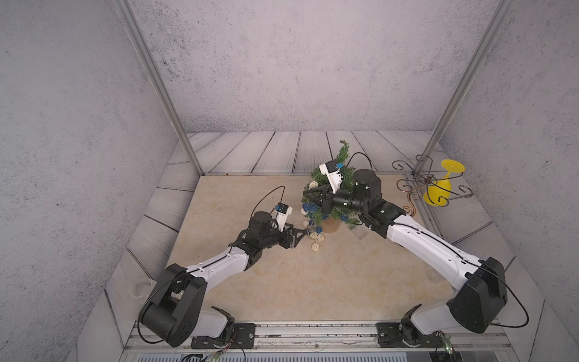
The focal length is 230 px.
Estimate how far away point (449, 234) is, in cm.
101.3
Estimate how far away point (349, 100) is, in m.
0.966
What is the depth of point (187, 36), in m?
0.792
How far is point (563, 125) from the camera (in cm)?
57.5
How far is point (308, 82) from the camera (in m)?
0.915
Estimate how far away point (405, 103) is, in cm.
97.8
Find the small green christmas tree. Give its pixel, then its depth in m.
(330, 222), 0.974 m
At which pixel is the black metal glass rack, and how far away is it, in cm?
(420, 173), 124.2 cm
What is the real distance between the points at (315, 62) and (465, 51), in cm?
54.3
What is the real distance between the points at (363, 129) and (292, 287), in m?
0.769
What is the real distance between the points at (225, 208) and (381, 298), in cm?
77.2
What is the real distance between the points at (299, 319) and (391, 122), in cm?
91.2
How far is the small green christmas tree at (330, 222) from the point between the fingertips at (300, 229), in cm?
18.1
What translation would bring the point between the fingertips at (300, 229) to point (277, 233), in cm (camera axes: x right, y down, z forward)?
-7.6, 0.0, -9.3
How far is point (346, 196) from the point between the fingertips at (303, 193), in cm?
14.1
